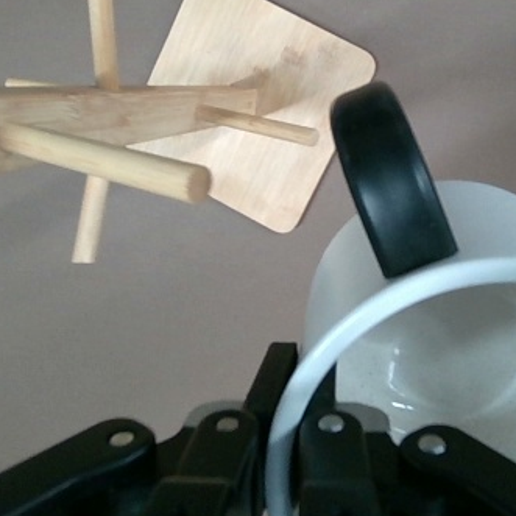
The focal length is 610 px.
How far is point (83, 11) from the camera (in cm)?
49.9
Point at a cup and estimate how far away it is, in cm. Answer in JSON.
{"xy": [460, 312], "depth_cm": 19.3}
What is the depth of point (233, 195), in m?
0.488
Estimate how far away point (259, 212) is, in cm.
48.7
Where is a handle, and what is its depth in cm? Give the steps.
Pixel: (387, 175)
Endpoints: (354, 91), (422, 265)
Apparent span = √((422 − 354)² + (265 − 91)²) = 187 px
Actual span ≈ 3.7 cm
Depth = focal length × actual span ÷ apparent span = 610 × 3.7 ÷ 187 = 12.1 cm
